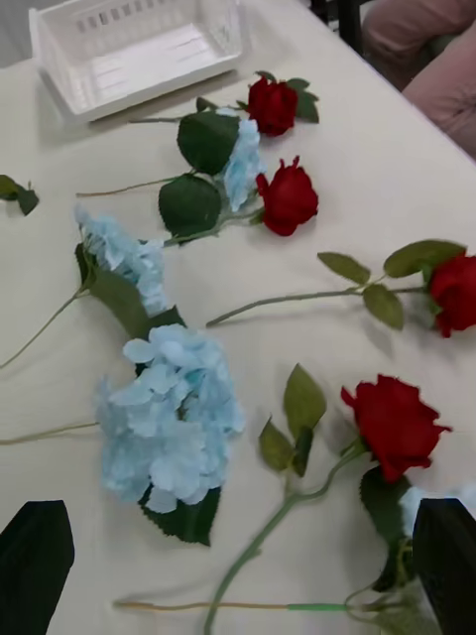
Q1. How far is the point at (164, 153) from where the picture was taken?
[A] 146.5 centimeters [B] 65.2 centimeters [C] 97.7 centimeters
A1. B

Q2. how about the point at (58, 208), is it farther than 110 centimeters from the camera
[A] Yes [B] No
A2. B

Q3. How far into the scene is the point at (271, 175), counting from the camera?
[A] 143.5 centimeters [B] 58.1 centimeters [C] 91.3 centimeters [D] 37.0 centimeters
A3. B

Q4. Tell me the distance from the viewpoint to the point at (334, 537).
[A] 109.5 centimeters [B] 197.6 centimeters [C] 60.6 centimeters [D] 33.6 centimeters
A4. D

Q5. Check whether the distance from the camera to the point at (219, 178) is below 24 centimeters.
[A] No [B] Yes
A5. A

